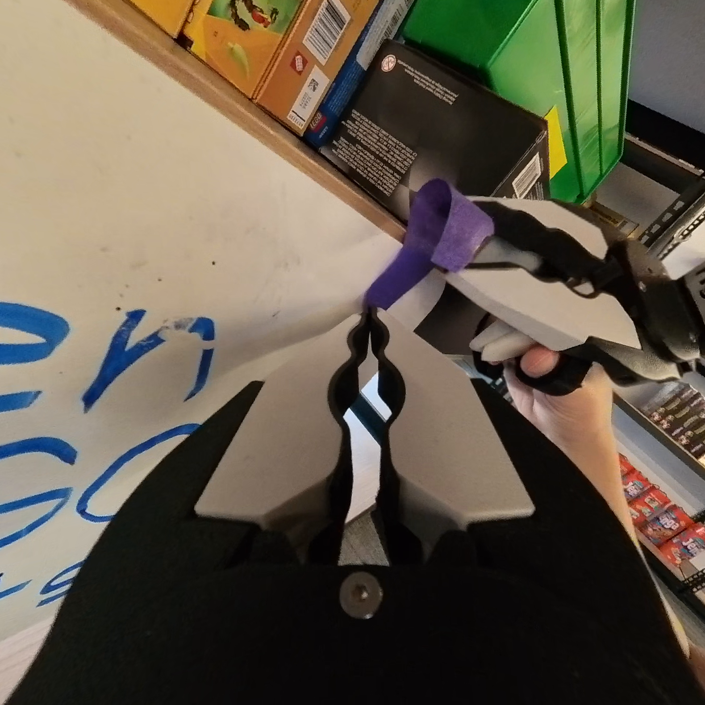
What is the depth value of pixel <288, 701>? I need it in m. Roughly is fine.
0.04 metres
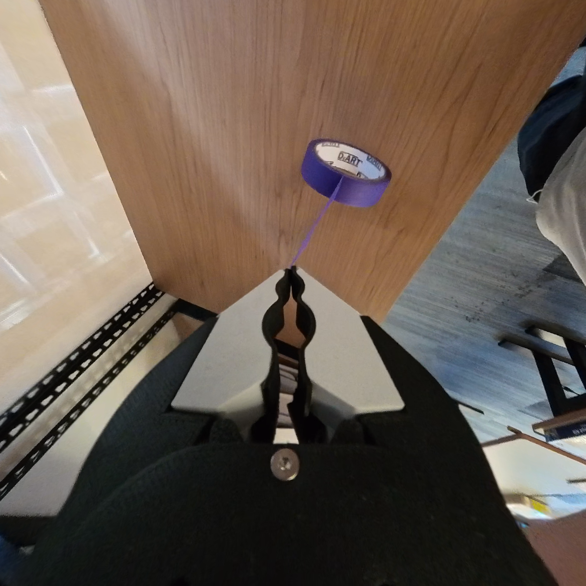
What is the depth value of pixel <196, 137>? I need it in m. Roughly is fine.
0.37 metres
